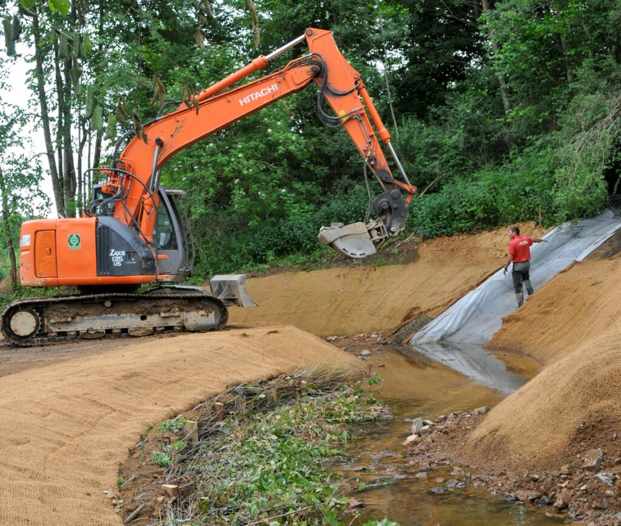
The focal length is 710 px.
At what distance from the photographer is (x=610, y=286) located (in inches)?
487

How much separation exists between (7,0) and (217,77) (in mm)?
17638

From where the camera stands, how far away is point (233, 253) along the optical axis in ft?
74.3

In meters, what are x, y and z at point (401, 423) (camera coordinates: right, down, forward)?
(1.11, 1.95, 8.66)

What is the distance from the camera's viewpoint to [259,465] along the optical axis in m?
6.71

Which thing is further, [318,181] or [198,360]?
[318,181]

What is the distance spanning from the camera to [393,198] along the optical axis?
12.5 m

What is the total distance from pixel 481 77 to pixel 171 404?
1857 cm

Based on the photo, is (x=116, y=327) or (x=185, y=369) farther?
(x=116, y=327)

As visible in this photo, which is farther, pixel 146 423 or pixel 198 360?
pixel 198 360

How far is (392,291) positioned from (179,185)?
308 inches

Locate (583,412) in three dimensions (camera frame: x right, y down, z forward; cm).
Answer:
(231, 126, 604)

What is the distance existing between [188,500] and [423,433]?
3154mm

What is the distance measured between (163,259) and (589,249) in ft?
28.0

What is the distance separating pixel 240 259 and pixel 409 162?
619cm

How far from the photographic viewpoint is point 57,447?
5867 millimetres

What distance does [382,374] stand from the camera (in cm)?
1227

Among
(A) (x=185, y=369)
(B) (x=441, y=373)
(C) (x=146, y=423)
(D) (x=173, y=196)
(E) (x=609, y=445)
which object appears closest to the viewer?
(E) (x=609, y=445)

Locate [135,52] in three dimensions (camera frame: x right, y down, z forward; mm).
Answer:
(-4911, -5906, 20062)

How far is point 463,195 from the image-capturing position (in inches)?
766

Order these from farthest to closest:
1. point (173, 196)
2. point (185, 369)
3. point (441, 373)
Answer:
point (173, 196) → point (441, 373) → point (185, 369)

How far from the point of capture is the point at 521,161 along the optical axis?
19.2m

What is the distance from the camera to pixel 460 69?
26.5 meters
